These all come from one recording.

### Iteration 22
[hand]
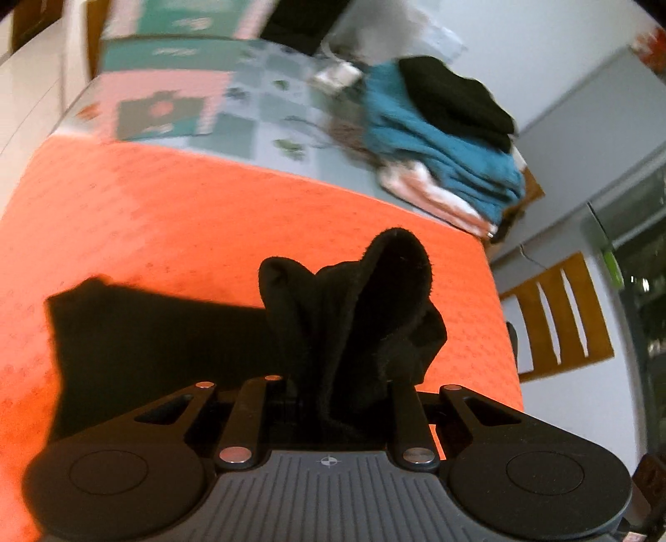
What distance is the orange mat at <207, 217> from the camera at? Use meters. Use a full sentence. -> The camera is separated from the orange mat at <207, 217> by 0.323m.

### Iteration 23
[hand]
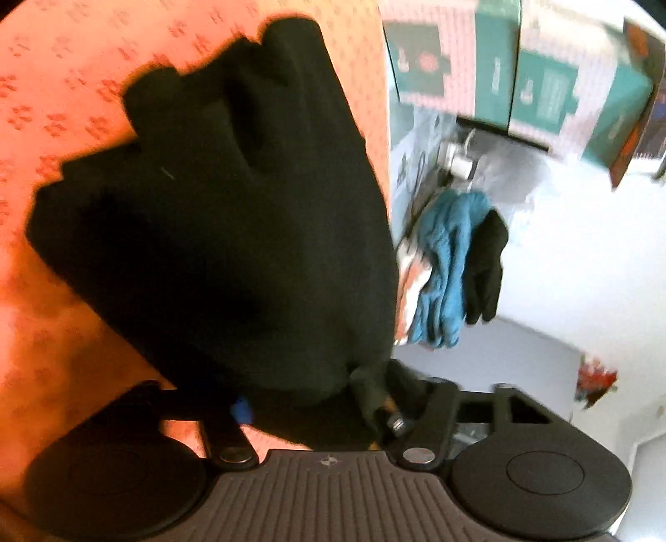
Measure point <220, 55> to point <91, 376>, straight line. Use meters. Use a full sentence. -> The segment joining point <220, 55> and point <91, 376> has a length of 0.193m.
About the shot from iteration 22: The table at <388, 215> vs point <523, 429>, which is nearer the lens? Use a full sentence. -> The nearer to the camera, of the table at <388, 215> and point <523, 429>, is point <523, 429>.
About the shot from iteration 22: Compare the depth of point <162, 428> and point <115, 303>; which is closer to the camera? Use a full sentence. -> Of the two, point <162, 428> and point <115, 303>, the one nearest the camera is point <162, 428>.
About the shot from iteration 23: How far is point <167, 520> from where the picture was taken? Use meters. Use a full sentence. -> By my estimate, point <167, 520> is 0.040m from the camera.
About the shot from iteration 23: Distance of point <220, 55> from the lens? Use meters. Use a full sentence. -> Point <220, 55> appears at a camera distance of 0.129m.
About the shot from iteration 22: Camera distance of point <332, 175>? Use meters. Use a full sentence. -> The estimated depth of point <332, 175> from the camera is 0.465m.
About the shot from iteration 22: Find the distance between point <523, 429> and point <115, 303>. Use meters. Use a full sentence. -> The distance of point <523, 429> from point <115, 303> is about 0.279m.
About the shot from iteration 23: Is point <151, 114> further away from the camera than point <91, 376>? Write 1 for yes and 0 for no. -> 0
